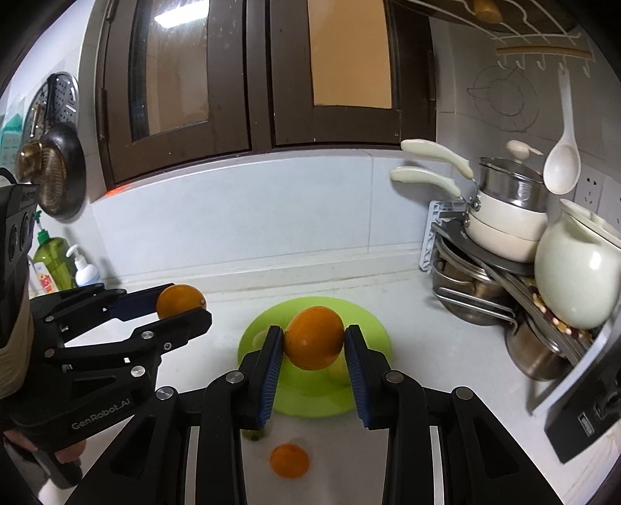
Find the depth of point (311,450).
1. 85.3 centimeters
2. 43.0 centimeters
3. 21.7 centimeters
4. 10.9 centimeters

3

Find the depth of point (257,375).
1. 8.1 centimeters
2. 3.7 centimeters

1

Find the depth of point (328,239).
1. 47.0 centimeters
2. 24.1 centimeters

1

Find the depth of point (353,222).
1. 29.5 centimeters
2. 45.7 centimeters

2

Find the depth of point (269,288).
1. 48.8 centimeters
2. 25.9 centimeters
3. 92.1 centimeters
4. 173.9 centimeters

1

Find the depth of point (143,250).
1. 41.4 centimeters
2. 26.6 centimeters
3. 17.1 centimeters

1

